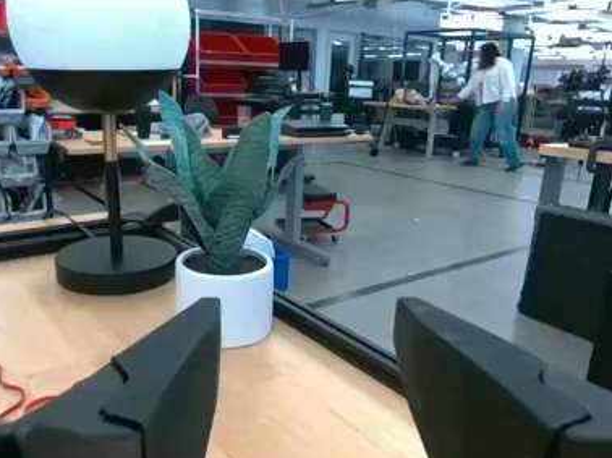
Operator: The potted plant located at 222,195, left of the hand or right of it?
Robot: Left.
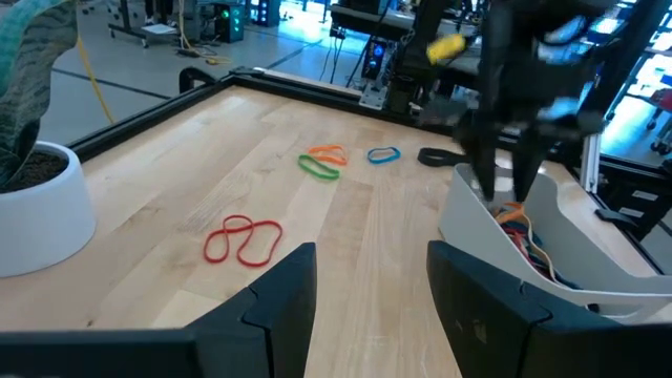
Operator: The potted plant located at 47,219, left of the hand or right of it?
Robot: Left.
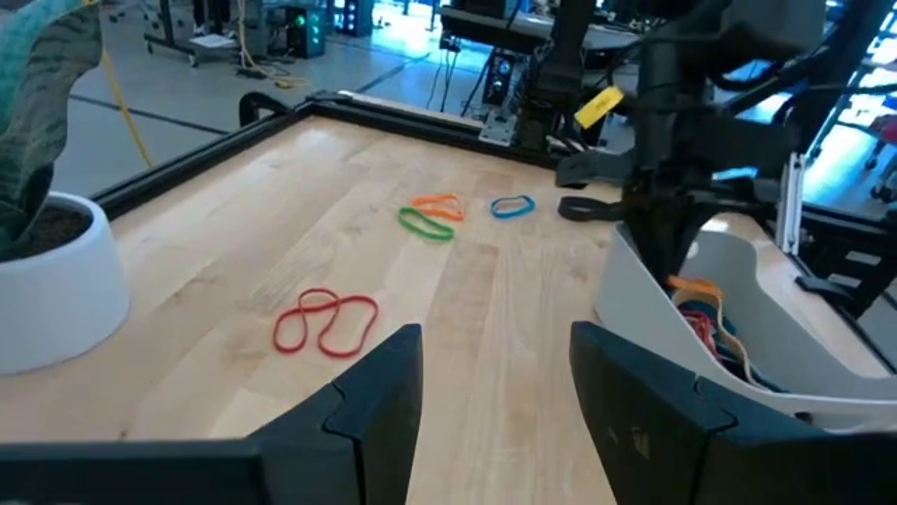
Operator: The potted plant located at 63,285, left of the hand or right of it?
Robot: Left.
